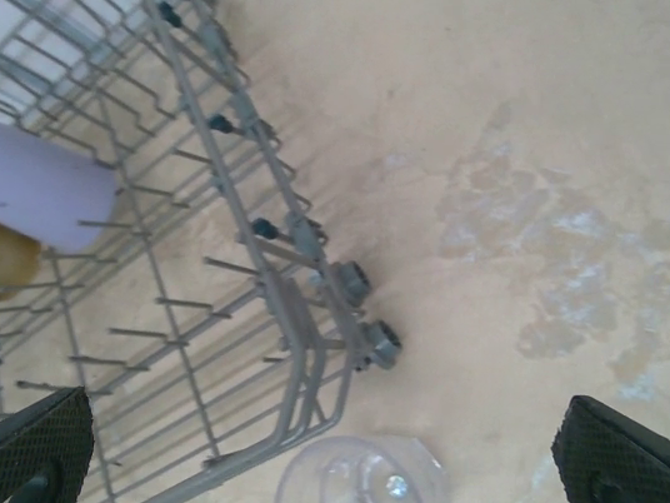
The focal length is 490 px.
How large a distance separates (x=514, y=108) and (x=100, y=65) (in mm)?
453

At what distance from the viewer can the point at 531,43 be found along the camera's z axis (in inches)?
13.78

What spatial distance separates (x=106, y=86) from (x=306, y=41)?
0.25 m

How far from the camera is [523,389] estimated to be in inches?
12.10

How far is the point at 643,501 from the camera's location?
70 mm

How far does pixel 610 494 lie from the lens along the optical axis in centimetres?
8.1

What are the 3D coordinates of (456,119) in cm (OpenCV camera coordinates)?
(8.9, -9.6, 36.1)

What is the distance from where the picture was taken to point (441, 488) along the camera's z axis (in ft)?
1.02

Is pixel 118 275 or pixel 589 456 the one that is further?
pixel 118 275

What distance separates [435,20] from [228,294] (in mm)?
276

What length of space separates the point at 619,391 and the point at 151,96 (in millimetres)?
477

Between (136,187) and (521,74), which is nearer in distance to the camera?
(521,74)

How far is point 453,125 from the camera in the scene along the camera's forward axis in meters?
0.36

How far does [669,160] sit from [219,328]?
33.9 cm

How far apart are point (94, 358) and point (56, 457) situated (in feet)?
1.39

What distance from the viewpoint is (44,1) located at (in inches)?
20.17

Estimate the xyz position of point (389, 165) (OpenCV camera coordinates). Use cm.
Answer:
(4.1, -6.5, 37.6)

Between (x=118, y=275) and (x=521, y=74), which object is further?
(x=118, y=275)

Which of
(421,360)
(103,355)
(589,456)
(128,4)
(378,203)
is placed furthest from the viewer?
(128,4)

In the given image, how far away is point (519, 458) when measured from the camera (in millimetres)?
300

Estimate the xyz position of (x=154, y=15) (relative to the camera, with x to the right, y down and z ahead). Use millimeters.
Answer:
(-104, -136, 279)

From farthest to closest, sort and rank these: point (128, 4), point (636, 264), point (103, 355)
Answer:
point (128, 4), point (103, 355), point (636, 264)

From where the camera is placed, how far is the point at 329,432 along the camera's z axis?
0.35 metres
